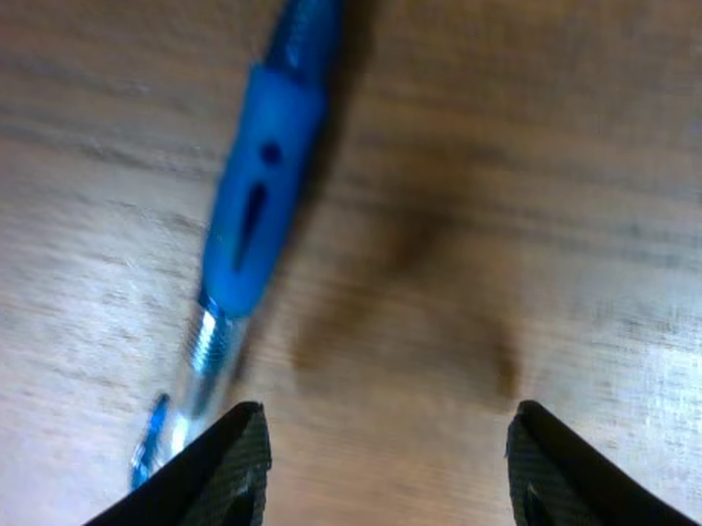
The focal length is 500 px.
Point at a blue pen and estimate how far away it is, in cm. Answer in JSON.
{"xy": [282, 113], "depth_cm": 7.2}
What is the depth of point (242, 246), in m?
0.08
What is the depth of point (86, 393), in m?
0.11
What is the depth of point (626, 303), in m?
0.09
